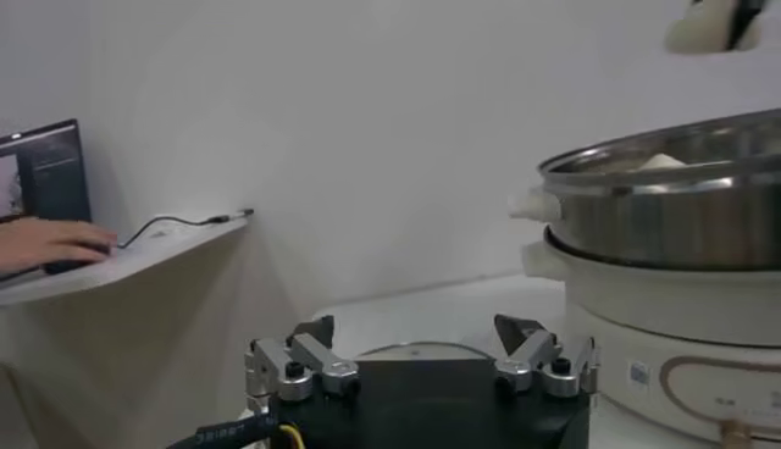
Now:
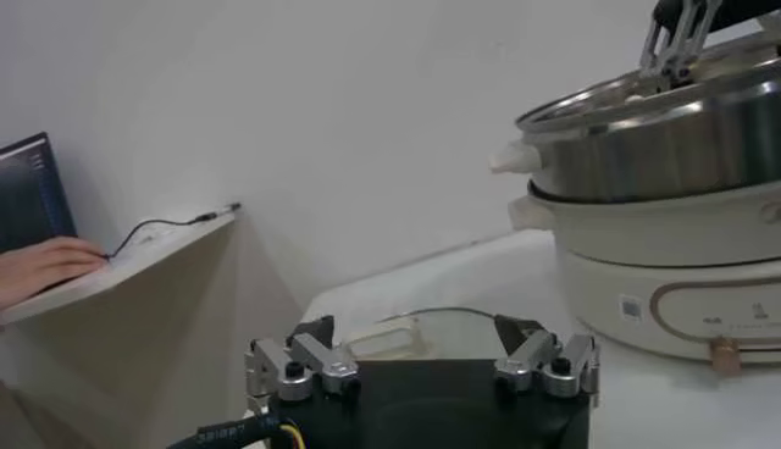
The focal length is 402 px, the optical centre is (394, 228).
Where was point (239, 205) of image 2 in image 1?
[252, 212]
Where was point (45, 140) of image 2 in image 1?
[75, 127]
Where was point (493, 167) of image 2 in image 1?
[512, 212]
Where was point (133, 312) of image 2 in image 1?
[135, 305]
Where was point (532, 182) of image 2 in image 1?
[549, 229]
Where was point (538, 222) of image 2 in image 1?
[551, 273]
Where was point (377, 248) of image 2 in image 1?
[384, 271]
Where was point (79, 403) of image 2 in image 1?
[69, 388]
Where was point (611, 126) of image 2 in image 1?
[637, 189]
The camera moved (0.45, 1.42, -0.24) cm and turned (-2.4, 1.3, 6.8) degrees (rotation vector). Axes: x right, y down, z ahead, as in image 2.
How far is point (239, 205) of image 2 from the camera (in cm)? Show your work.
Same point in image 1: (252, 212)
Lens distortion: small
Corrected for the turn = (252, 212) rotated by (2.4, -1.3, -6.8) degrees = (240, 213)
Shift in y = 213 - 205 = 8 px, too small to triangulate
Estimated depth ≈ 76.9 cm
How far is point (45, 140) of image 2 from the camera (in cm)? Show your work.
Same point in image 1: (75, 127)
Lens distortion: small
Corrected for the turn = (75, 127) rotated by (2.4, -1.3, -6.8) degrees = (46, 147)
Shift in y = 147 - 140 = 7 px, too small to triangulate
Estimated depth ≈ 73.7 cm
